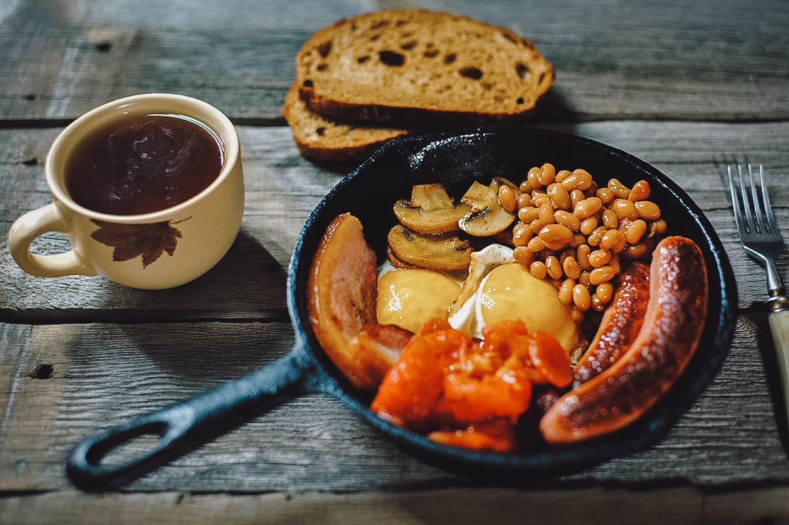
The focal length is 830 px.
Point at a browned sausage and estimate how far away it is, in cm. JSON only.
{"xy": [644, 353], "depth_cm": 37.5}
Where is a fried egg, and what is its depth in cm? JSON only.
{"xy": [475, 298], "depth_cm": 43.8}
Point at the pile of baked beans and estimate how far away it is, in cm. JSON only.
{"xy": [580, 230], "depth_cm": 44.1}
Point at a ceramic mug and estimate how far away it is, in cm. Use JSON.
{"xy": [143, 233], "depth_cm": 41.5}
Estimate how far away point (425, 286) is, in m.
0.442
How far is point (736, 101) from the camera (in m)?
0.610
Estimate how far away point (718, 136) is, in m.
0.581
